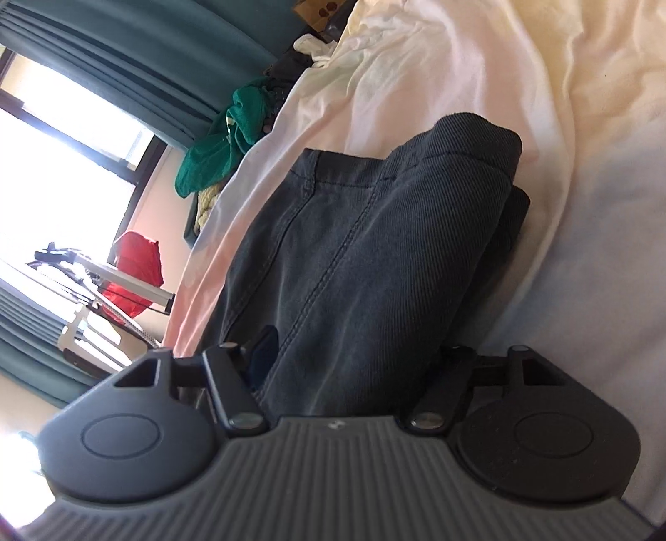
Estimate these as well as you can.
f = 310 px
Which is the far one, the surface at (133, 338) or the surface at (419, 48)? The surface at (133, 338), by depth.
Who is nearer to the camera, the surface at (218, 71) or the surface at (255, 137)? Looks like the surface at (255, 137).
The surface at (577, 98) — depth? Approximately 11.6 centimeters.
Tell me the distance from the camera to the surface at (239, 143). Depth: 106.0 centimeters.
Checking: how far is the surface at (356, 79) from my camera right now? Depth: 30.6 centimeters.
Determine the distance from the surface at (255, 137) to the surface at (239, 143). They're about 8.2 centimeters apart.
